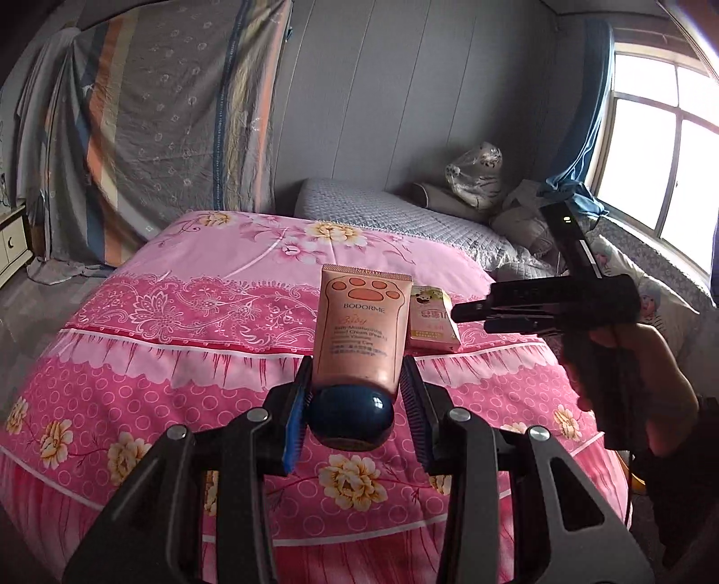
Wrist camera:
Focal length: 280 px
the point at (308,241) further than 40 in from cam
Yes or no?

no

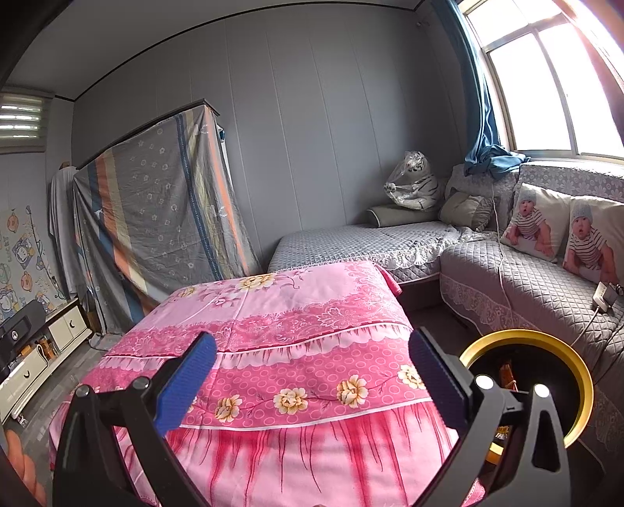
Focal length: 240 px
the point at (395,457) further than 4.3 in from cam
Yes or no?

yes

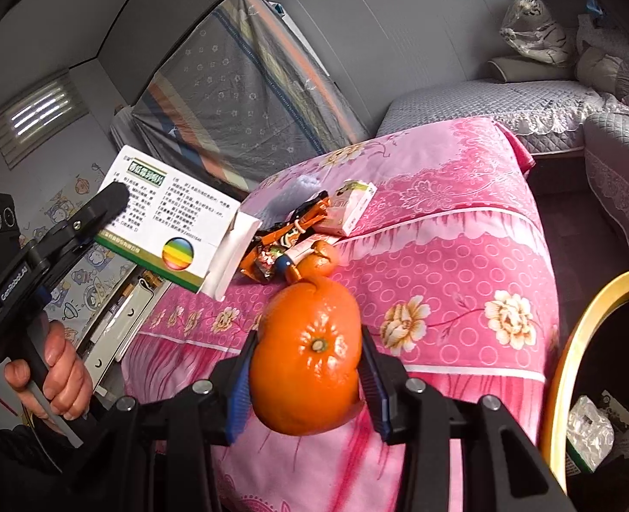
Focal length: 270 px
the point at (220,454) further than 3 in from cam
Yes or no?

yes

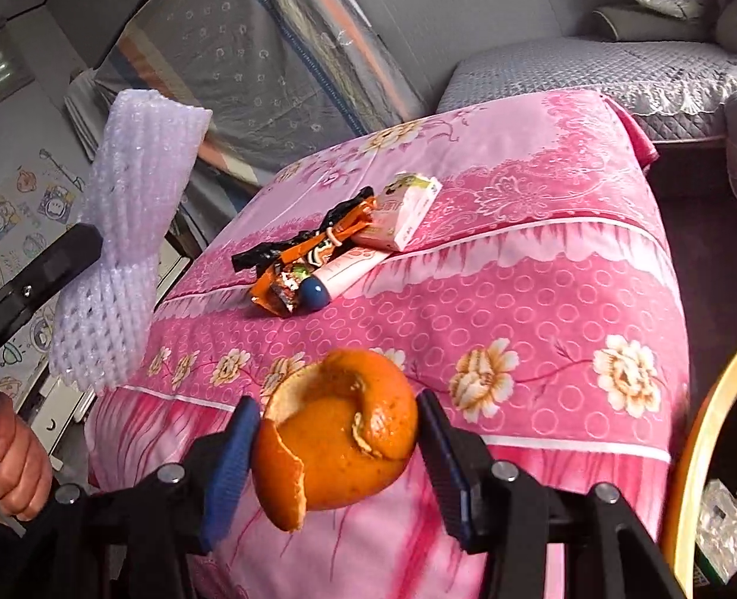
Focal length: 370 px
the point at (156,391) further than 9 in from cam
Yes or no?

yes

